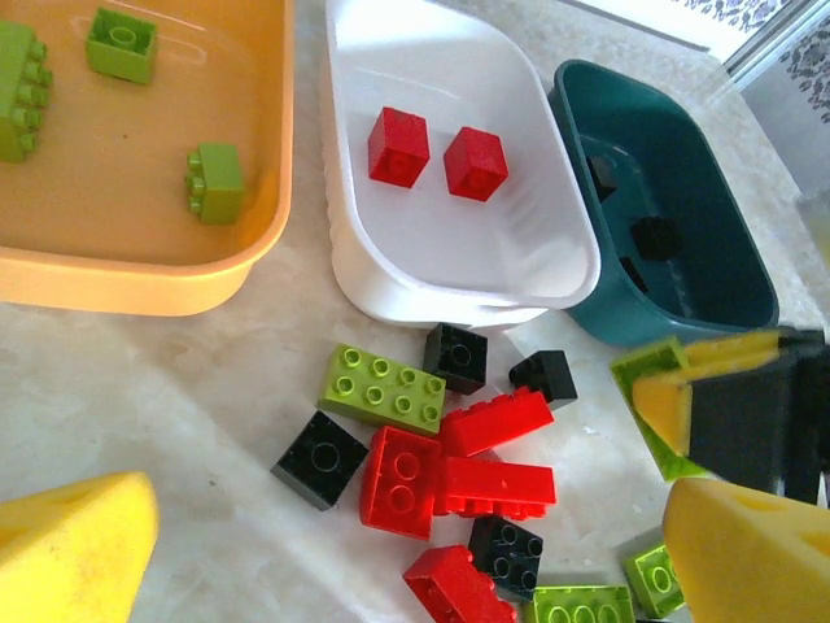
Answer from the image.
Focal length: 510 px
Input: Moving the green brick at x=367, y=388 toward the orange tray at x=101, y=236: is that a move to the left or to the right in this view?
Output: Left.
Input: Check this for me: is the green brick at x=367, y=388 narrower than 6 cm? Return a boolean.
Output: True
Input: Seen from the wrist camera, is moving the orange tray at x=101, y=236 toward the white tray at x=424, y=256 a move to the right or to the left?
Output: Right.
Input: Vertical direction only, in the image: which way is the orange tray at x=101, y=236 from the green brick at x=367, y=388, up or down?
Output: Up.
Input: Direction in the image for moving the white tray at x=424, y=256 to the green brick at x=367, y=388? Answer up or down.
Output: Down.
